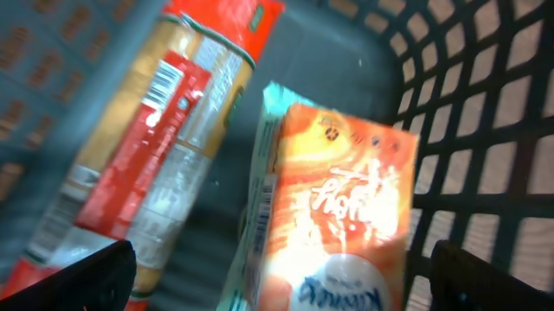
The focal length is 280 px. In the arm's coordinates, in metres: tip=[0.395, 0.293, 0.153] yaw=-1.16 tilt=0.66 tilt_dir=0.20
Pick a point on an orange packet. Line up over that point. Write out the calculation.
Orange packet: pixel (342, 207)
Spot straight below the gripper: (275, 255)
Error right in the picture ≈ 0.022 m
Error up in the picture ≈ 0.015 m
Picture right, in the arm's axes = (cos(yaw), sin(yaw)) = (cos(-1.16), sin(-1.16)) = (0.399, -0.917)
Picture up, in the arm's axes = (-sin(yaw), cos(yaw)) = (0.917, 0.399)
Move = error right · picture right + error up · picture up = 0.022 · (0.399, -0.917) + 0.015 · (0.917, 0.399) = (0.023, -0.014) m
Target = tip + move = (0.395, 0.293) + (0.023, -0.014) = (0.418, 0.279) m
Length of the move = √(0.023² + (-0.014)²) = 0.027 m
Lined up before the move (within 0.02 m)? 0.027 ≥ 0.02, so no
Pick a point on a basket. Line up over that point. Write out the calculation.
Basket: pixel (485, 130)
Spot straight below the gripper: (275, 255)
Error right in the picture ≈ 0.117 m
Error up in the picture ≈ 0.057 m
Picture right, in the arm's axes = (cos(yaw), sin(yaw)) = (cos(-1.16), sin(-1.16)) = (0.399, -0.917)
Picture up, in the arm's axes = (-sin(yaw), cos(yaw)) = (0.917, 0.399)
Move = error right · picture right + error up · picture up = 0.117 · (0.399, -0.917) + 0.057 · (0.917, 0.399) = (0.099, -0.085) m
Target = tip + move = (0.395, 0.293) + (0.099, -0.085) = (0.494, 0.208) m
Length of the move = √(0.099² + (-0.085)²) = 0.130 m
Lined up before the move (within 0.02 m)? 0.130 ≥ 0.02, so no
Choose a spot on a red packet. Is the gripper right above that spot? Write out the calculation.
Red packet: pixel (164, 130)
Spot straight below the gripper: (275, 255)
Error right in the picture ≈ -0.060 m
Error up in the picture ≈ 0.067 m
Picture right, in the arm's axes = (cos(yaw), sin(yaw)) = (cos(-1.16), sin(-1.16)) = (0.399, -0.917)
Picture up, in the arm's axes = (-sin(yaw), cos(yaw)) = (0.917, 0.399)
Move = error right · picture right + error up · picture up = -0.060 · (0.399, -0.917) + 0.067 · (0.917, 0.399) = (0.037, 0.082) m
Target = tip + move = (0.395, 0.293) + (0.037, 0.082) = (0.432, 0.375) m
Length of the move = √(0.037² + 0.082²) = 0.090 m
Lined up (within 0.02 m)? 0.090 ≥ 0.02, so no
